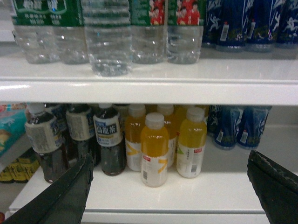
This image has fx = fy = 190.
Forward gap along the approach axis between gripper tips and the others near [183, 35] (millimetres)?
263 millimetres

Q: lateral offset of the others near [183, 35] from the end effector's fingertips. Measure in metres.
0.039 metres right

